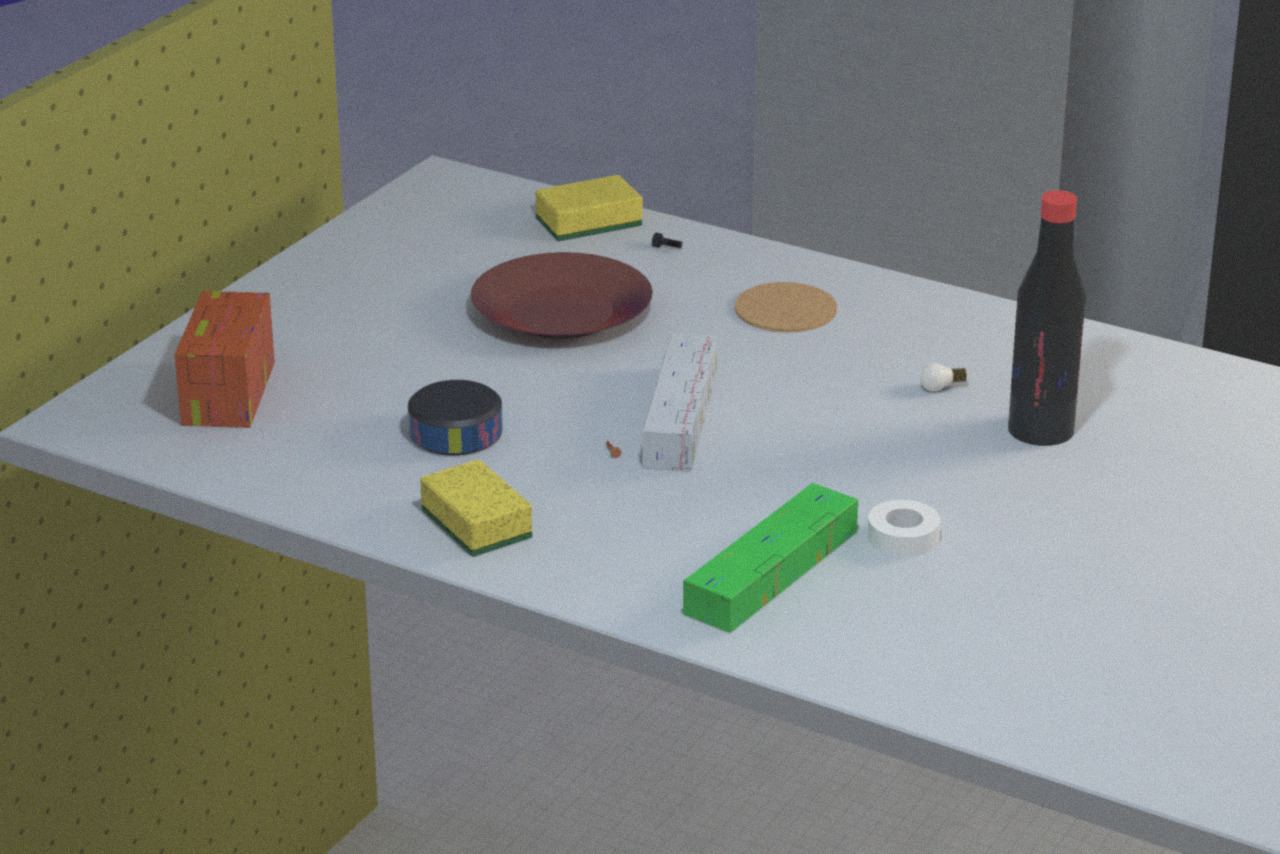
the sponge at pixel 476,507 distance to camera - 2.41 m
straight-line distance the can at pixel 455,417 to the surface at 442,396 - 0.04 m
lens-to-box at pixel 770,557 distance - 2.34 m
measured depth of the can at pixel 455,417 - 2.54 m
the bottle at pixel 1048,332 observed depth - 2.51 m
